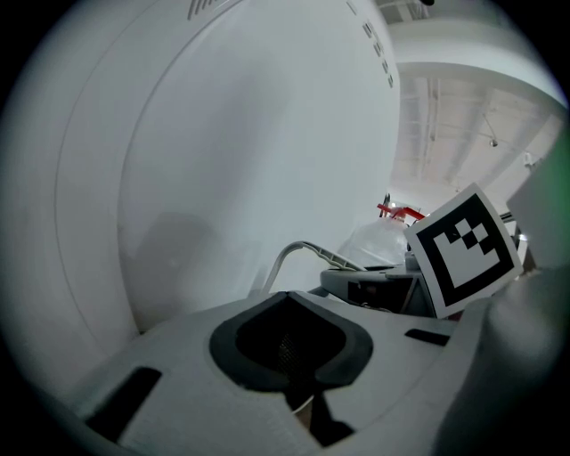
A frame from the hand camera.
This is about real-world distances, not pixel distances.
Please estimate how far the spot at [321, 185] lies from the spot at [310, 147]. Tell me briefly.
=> Just about 10.3 cm.
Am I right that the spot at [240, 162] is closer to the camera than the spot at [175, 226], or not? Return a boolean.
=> False
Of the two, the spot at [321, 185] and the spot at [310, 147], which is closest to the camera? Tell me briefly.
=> Looks like the spot at [310, 147].
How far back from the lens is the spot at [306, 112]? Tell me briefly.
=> The camera is 22.5 cm from the spot at [306, 112].
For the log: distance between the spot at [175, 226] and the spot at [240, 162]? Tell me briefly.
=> roughly 12.9 cm
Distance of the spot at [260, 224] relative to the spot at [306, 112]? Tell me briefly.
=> Looks like 24.9 cm.
